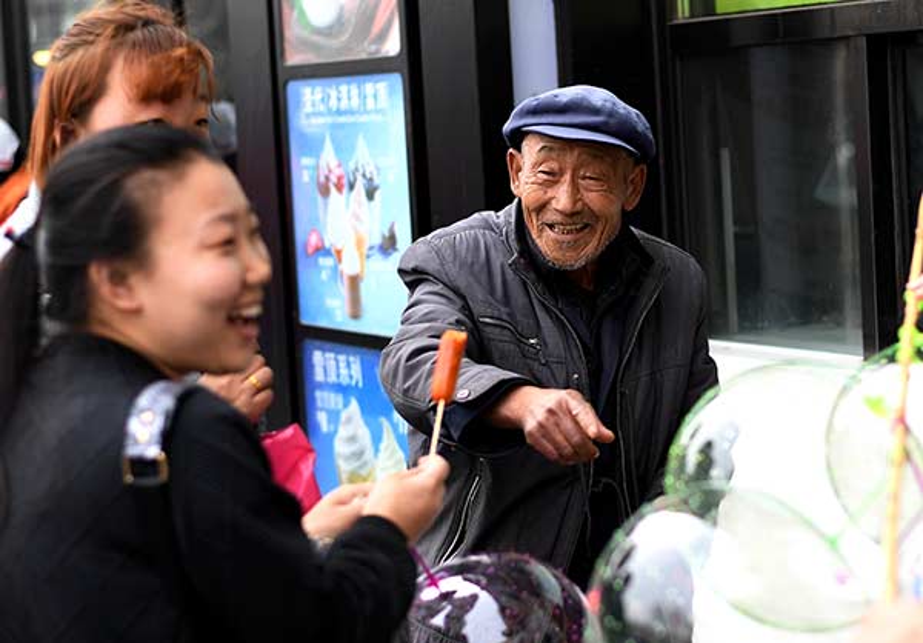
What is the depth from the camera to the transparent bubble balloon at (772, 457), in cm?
272.5
